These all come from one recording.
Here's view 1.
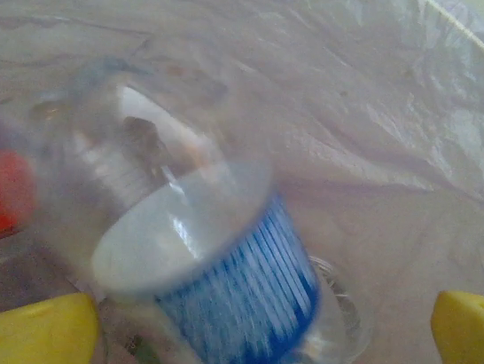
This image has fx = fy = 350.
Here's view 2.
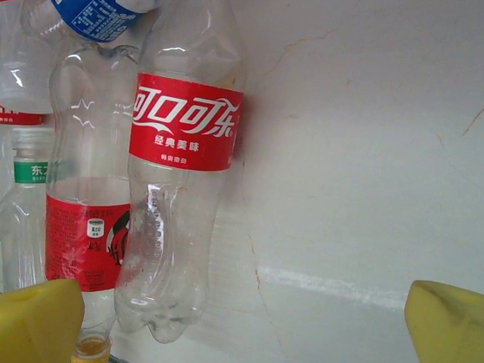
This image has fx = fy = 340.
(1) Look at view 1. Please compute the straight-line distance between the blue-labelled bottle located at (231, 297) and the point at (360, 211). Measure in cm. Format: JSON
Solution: {"estimate_cm": 9.8}
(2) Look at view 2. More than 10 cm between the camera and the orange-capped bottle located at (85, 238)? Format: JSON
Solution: {"estimate": true}
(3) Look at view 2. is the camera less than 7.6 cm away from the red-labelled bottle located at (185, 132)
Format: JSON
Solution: {"estimate": false}
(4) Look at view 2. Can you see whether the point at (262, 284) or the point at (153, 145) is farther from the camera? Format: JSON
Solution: {"estimate": "point at (262, 284)"}
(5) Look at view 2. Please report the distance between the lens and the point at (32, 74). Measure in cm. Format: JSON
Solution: {"estimate_cm": 27.5}
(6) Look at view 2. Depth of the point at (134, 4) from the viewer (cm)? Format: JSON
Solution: {"estimate_cm": 21.8}
